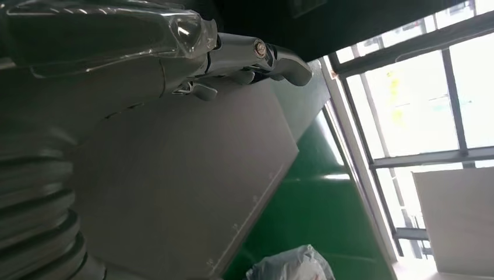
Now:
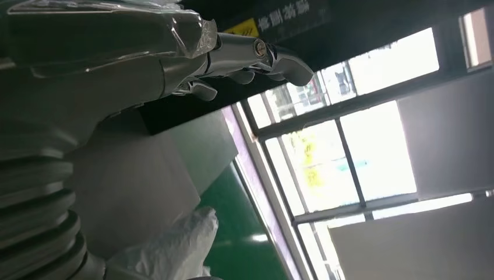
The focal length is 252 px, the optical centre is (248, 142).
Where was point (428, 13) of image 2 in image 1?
out of view
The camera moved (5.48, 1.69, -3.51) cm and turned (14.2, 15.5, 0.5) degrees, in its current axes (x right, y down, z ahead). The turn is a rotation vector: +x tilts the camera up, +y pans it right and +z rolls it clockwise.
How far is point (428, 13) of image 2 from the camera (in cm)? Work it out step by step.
Same point in image 1: out of view, so can't triangulate
Estimated depth ~ 24.3 cm
